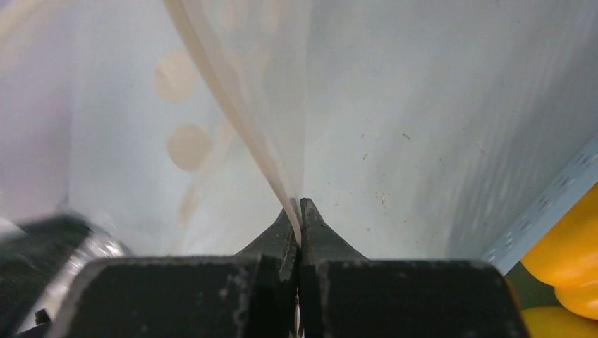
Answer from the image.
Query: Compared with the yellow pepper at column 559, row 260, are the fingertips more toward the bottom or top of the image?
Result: top
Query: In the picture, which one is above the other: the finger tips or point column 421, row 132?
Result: point column 421, row 132
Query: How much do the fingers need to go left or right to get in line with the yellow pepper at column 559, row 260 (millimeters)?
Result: 128 millimeters to the right
